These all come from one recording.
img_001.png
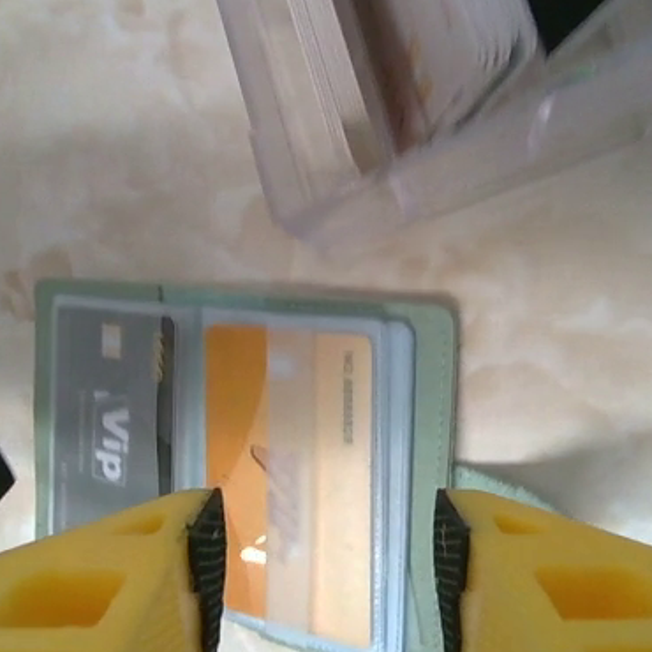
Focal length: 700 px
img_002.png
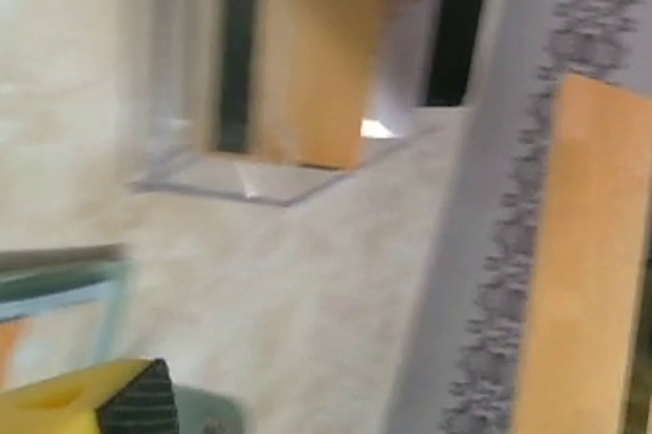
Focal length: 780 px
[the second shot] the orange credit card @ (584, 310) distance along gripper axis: 2.2 centimetres.
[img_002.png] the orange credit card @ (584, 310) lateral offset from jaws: 2.0 centimetres right.
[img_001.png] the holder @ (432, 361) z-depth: 18.0 centimetres.
